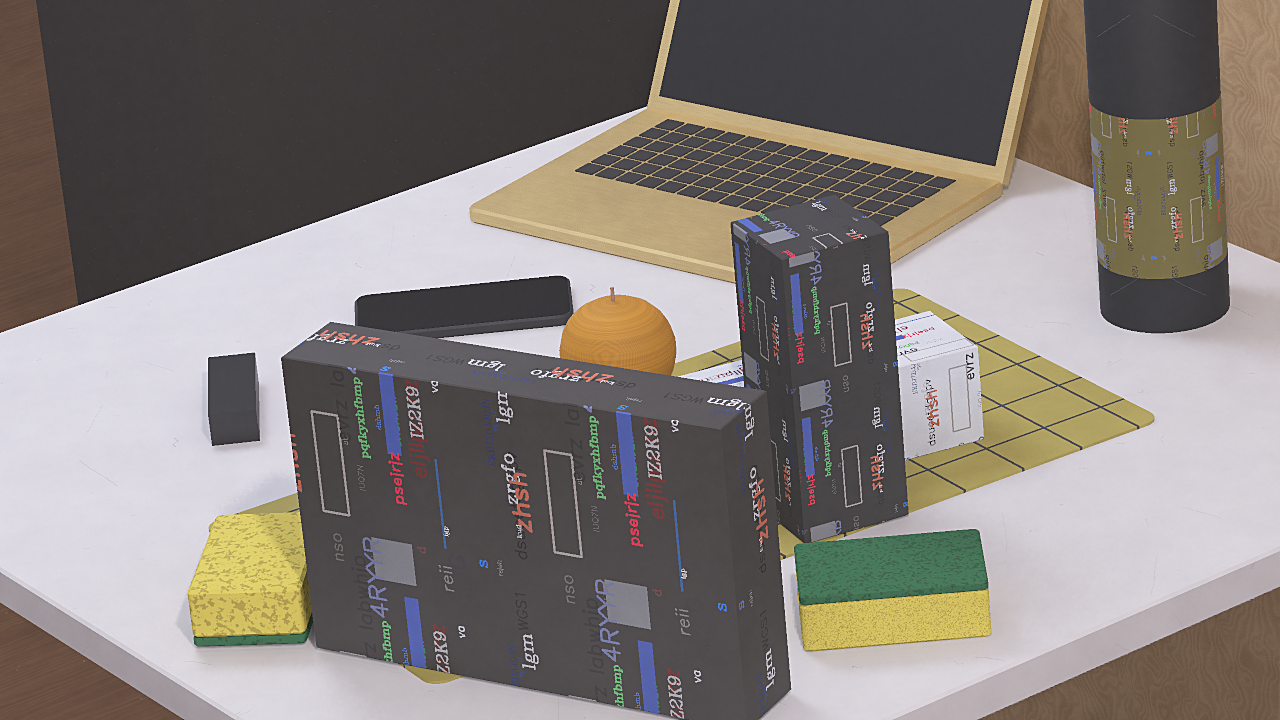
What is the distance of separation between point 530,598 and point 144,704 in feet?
5.114

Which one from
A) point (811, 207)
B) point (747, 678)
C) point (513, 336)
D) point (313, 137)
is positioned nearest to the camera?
point (747, 678)

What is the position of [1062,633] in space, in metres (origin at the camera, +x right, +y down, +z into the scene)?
(0.254, 0.164, 3.242)

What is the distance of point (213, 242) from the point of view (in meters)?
4.684

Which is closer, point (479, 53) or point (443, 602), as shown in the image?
point (443, 602)

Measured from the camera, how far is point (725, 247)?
12.449 feet

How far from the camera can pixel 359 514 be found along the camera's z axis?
3242mm

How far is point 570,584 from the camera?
10.436 ft

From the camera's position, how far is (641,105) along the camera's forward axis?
4.906 meters

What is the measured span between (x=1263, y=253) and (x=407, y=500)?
0.859 m

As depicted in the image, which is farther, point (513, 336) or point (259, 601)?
point (513, 336)

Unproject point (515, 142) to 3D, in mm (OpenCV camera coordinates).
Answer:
(-112, -195, 4832)

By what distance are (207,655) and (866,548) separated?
1.345 ft

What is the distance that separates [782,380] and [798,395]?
0.015m

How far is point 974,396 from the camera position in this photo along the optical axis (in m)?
3.479

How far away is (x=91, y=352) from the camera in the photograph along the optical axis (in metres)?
3.751

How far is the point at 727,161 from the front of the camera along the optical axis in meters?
3.938

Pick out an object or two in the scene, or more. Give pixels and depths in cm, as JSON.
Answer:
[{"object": "box", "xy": [540, 521], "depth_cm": 317.3}, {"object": "laptop", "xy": [794, 128], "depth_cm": 397.2}]
